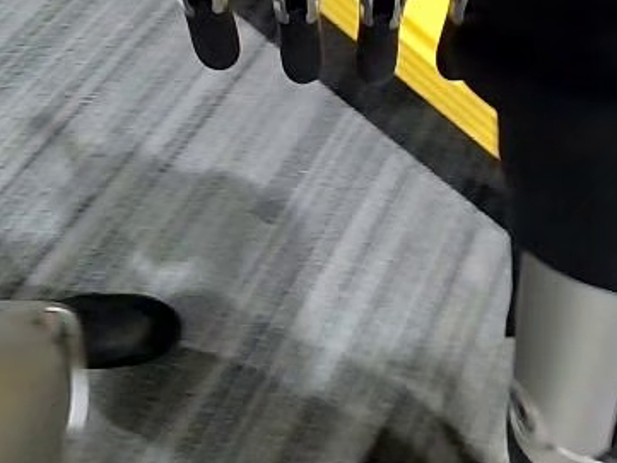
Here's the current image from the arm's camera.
what depth is point column 429, row 332 at
A rough figure will do.
62 cm

Point column 217, row 188 — depth? A rough figure will do.
60 cm

For this image, determine the depth of point column 106, row 65. A rough figure will do.
59 cm

How far does point column 183, row 79 lie from the point of view of this shot? A rough figure will do.
61 cm

Check the photo: how much farther is point column 494, row 253 than point column 161, row 255? A rough figure will do.
10 cm

